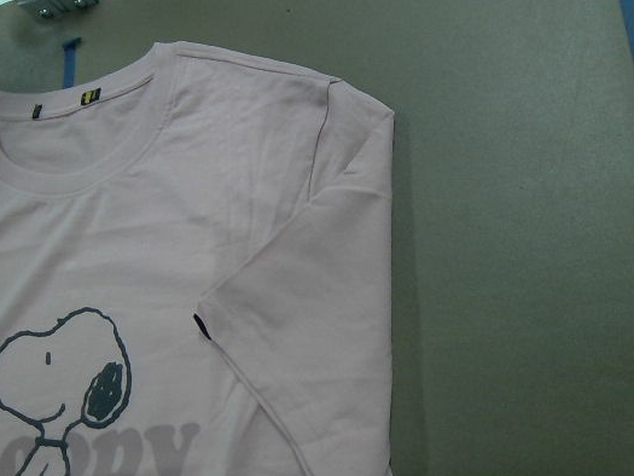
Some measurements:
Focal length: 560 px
### Hey, which is nearer the camera, the point at <592, 45> or the point at <396, 18>?
the point at <592, 45>

### Measure the straight-line distance from the point at <393, 13> to the point at <592, 45>. No need to be exact.
approx. 13 centimeters

### What is the depth value of the point at <16, 440>? No need to be exact.
approx. 37 centimeters

### Estimate the camera's range to the point at <422, 193>. No need to be exact.
approx. 33 centimeters

